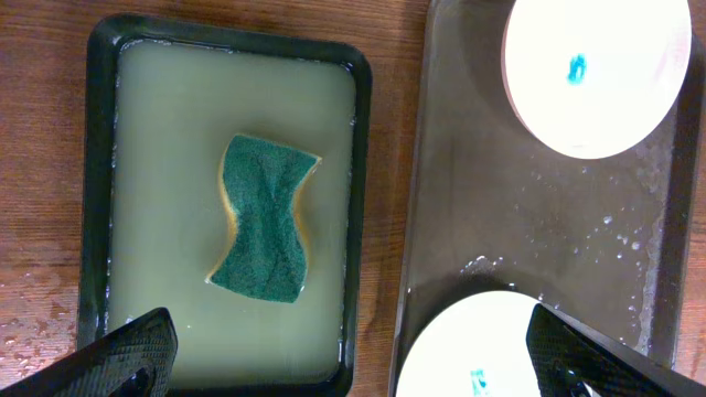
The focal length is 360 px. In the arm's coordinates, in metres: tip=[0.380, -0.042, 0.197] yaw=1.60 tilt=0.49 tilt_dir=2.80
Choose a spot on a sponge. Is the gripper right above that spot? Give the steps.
Sponge: pixel (258, 270)
Where the gripper would land: (307, 238)
Error right in the picture ~ -0.038 m
Error up in the picture ~ -0.021 m
Picture right, in the arm's axes = (cos(yaw), sin(yaw)) = (cos(1.60), sin(1.60)) = (-0.029, 1.000)
Picture up, in the arm's axes = (-sin(yaw), cos(yaw)) = (-1.000, -0.029)
Move = error right * picture right + error up * picture up = -0.038 * (-0.029, 1.000) + (-0.021) * (-1.000, -0.029) = (0.022, -0.037) m
Target = tip + move = (0.380, -0.042) + (0.022, -0.037) = (0.402, -0.079) m
Distance to move = sqrt(0.022**2 + (-0.037)**2) = 0.043 m
Lined up (within 0.02 m)? 0.043 >= 0.02, so no
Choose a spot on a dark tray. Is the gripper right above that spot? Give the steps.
Dark tray: pixel (121, 29)
Where the gripper would land: (307, 238)
Error right in the picture ~ -0.127 m
Error up in the picture ~ 0.145 m
Picture right, in the arm's axes = (cos(yaw), sin(yaw)) = (cos(1.60), sin(1.60)) = (-0.029, 1.000)
Picture up, in the arm's axes = (-sin(yaw), cos(yaw)) = (-1.000, -0.029)
Move = error right * picture right + error up * picture up = -0.127 * (-0.029, 1.000) + 0.145 * (-1.000, -0.029) = (-0.141, -0.131) m
Target = tip + move = (0.380, -0.042) + (-0.141, -0.131) = (0.239, -0.173) m
Distance to move = sqrt((-0.141)**2 + (-0.131)**2) = 0.192 m
Lined up (within 0.02 m)? 0.192 >= 0.02, so no
